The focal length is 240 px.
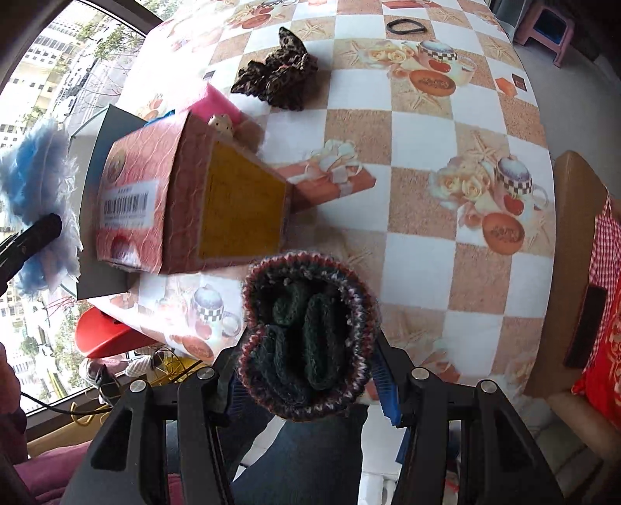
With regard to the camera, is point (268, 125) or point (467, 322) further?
point (268, 125)

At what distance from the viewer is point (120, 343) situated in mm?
515

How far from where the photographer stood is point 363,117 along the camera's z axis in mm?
227

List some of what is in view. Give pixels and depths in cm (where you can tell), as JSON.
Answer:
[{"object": "barcode", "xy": [155, 202]}, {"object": "black hair band", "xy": [406, 26]}, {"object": "leopard-print scrunchie", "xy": [278, 76], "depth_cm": 20.2}]

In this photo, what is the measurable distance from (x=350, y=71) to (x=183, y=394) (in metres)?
0.335

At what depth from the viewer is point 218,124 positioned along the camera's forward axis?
21.6 cm

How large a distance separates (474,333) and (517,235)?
4.82 inches

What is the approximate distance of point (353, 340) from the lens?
2.68 inches

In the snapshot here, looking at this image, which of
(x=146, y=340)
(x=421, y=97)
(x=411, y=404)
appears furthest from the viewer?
(x=146, y=340)

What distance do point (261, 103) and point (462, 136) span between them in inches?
9.75

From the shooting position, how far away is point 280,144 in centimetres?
25.3

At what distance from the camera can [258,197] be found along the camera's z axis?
0.604 feet

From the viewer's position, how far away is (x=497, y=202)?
0.200 m

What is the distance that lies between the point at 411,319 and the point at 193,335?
0.276m

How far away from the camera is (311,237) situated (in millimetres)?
255

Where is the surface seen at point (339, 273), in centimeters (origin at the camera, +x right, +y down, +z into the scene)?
(0.8, 0.2, 7.0)

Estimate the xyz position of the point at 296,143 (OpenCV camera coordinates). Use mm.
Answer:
(-19, -139, 248)

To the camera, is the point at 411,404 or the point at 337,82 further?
the point at 337,82
